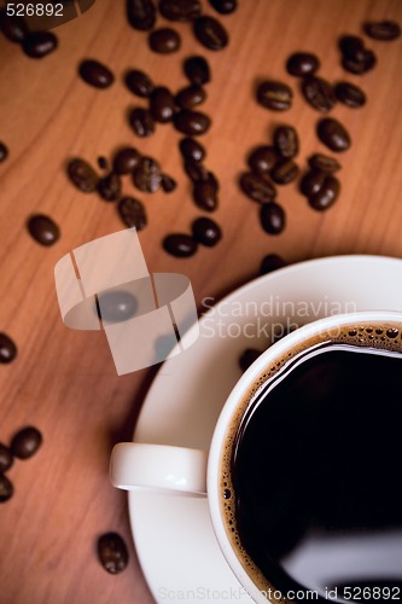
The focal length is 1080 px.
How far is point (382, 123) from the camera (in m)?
0.338
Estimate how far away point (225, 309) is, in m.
0.303
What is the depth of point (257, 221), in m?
0.333
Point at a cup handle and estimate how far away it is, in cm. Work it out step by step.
Location: (158, 469)
Edge pixels: (110, 463), (205, 474)
Size in pixels = √((205 - 110)² + (474 - 463)²) = 96 px
Physical size ≈ 2.3 cm
Depth = focal length · physical size / size in pixels = 1080 · 2.3 / 96 = 25.9 cm
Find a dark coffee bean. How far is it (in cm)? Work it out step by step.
Location: (112, 552)
Edge pixels: (108, 533), (117, 573)
Size in pixels = √((117 - 108)² + (573 - 533)²) = 41 px
Physical size ≈ 1.2 cm
Depth = focal length · physical size / size in pixels = 1080 · 1.2 / 41 = 31.6 cm
